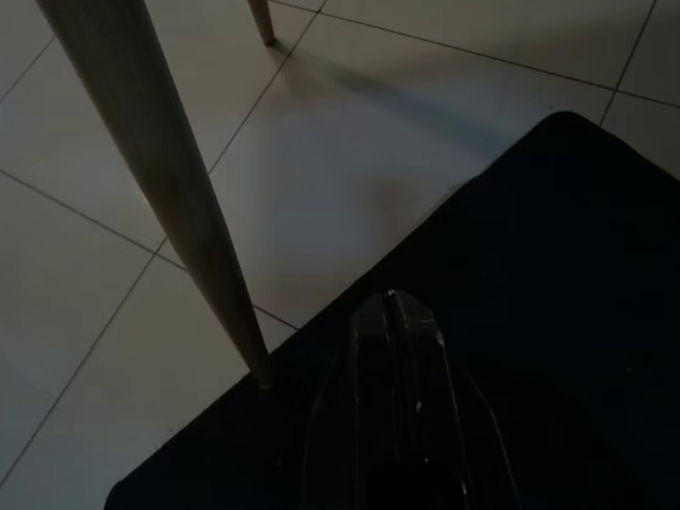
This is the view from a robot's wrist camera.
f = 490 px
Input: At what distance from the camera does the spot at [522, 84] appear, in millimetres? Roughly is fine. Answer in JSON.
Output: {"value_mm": 855}
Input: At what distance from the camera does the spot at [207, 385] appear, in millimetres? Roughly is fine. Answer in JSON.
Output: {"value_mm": 748}
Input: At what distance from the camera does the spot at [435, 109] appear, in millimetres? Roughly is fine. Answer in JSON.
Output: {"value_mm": 873}
